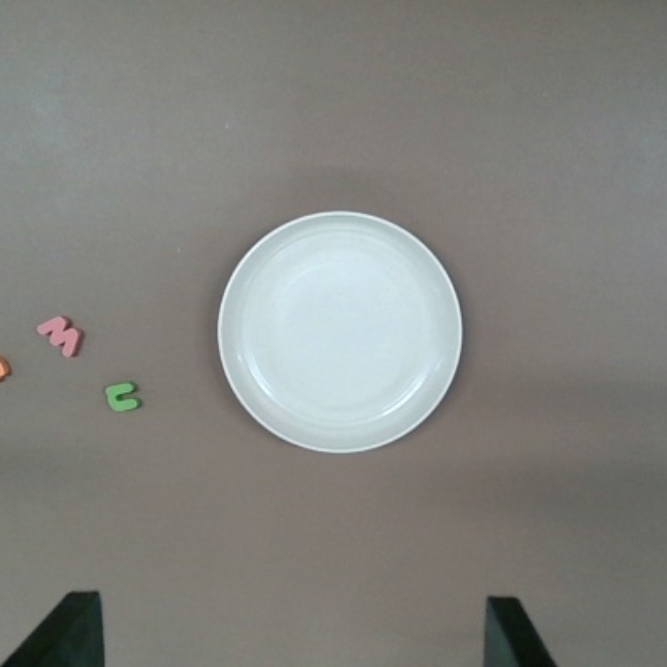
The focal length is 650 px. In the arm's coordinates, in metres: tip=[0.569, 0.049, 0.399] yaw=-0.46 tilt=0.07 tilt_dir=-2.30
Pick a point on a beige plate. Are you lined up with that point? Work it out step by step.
Beige plate: pixel (339, 330)
Going straight down, the gripper lands at: (334, 358)
Error right in the image ≈ 0.005 m
Error up in the image ≈ 0.023 m
Image right, in the arm's axes = (cos(yaw), sin(yaw)) = (cos(-0.46), sin(-0.46)) = (0.896, -0.444)
Image up, in the arm's axes = (-sin(yaw), cos(yaw)) = (0.444, 0.896)
Move = error right * image right + error up * image up = 0.005 * (0.896, -0.444) + 0.023 * (0.444, 0.896) = (0.015, 0.018) m
New position = tip + move = (0.569, 0.049) + (0.015, 0.018) = (0.584, 0.067) m
Length of the move = sqrt(0.015^2 + 0.018^2) = 0.023 m
Lined up (within 0.02 m)? 0.023 >= 0.02, so no
